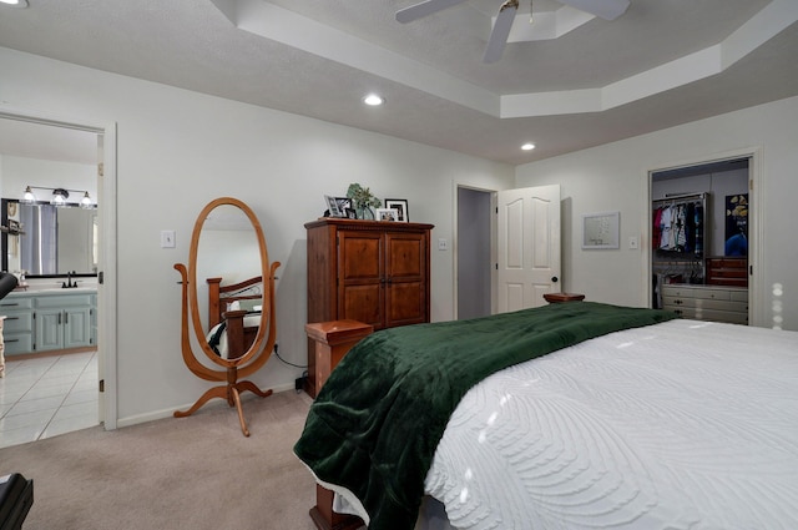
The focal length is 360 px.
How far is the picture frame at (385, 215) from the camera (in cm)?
338.7
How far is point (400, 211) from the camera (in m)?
3.62
